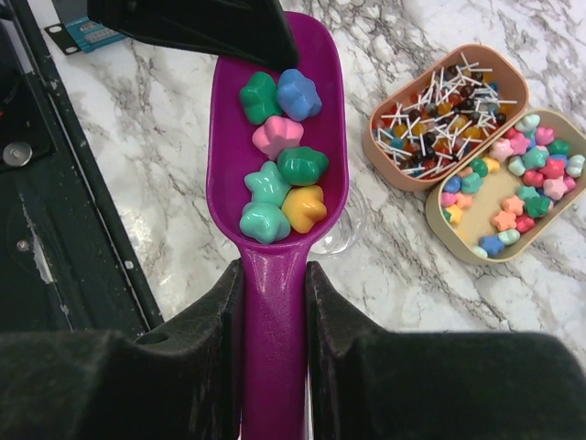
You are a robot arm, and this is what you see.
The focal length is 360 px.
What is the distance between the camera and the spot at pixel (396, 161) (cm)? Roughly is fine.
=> Roughly 39 cm.
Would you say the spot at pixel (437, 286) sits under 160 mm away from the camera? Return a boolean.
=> false
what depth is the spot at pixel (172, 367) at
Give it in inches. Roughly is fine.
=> Looks like 2 in.
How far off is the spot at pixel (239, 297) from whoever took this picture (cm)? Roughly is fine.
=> It's about 11 cm away.
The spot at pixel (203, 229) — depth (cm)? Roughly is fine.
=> About 38 cm.
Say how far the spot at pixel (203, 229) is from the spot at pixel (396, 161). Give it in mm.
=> It comes to 220 mm.
